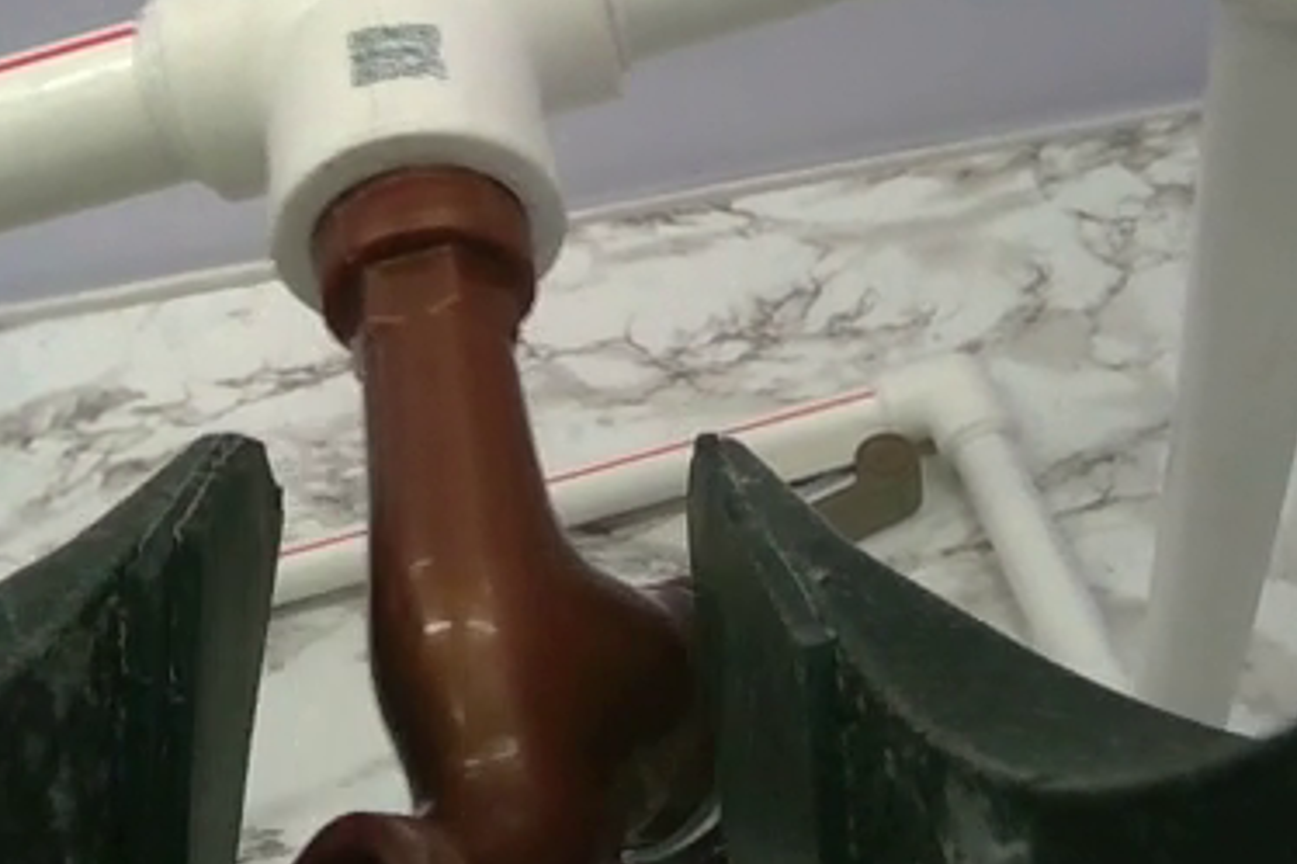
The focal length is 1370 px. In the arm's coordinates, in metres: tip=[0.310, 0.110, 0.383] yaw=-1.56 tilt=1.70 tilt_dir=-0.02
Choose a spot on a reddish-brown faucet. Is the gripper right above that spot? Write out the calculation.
Reddish-brown faucet: pixel (539, 695)
Where the gripper would land: (477, 476)
Error right in the picture ≈ 0.008 m
Error up in the picture ≈ -0.031 m
Picture right, in the arm's axes = (cos(yaw), sin(yaw)) = (cos(-1.56), sin(-1.56)) = (0.011, -1.000)
Picture up, in the arm's axes = (-sin(yaw), cos(yaw)) = (1.000, 0.011)
Move = error right × picture right + error up × picture up = 0.008 × (0.011, -1.000) + (-0.031) × (1.000, 0.011) = (-0.031, -0.008) m
New position = tip + move = (0.310, 0.110) + (-0.031, -0.008) = (0.279, 0.102) m
Length of the move = √((-0.031)² + (-0.008)²) = 0.032 m
Lined up (within 0.02 m)? 0.032 ≥ 0.02, so no
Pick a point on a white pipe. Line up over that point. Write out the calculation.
White pipe: pixel (1295, 81)
Where the gripper would land: (477, 476)
Error right in the picture ≈ 0.121 m
Error up in the picture ≈ 0.082 m
Picture right, in the arm's axes = (cos(yaw), sin(yaw)) = (cos(-1.56), sin(-1.56)) = (0.011, -1.000)
Picture up, in the arm's axes = (-sin(yaw), cos(yaw)) = (1.000, 0.011)
Move = error right × picture right + error up × picture up = 0.121 × (0.011, -1.000) + 0.082 × (1.000, 0.011) = (0.083, -0.120) m
New position = tip + move = (0.310, 0.110) + (0.083, -0.120) = (0.393, -0.010) m
Length of the move = √(0.083² + (-0.120)²) = 0.146 m
Already lined up (within 0.02 m)? 0.146 ≥ 0.02, so no
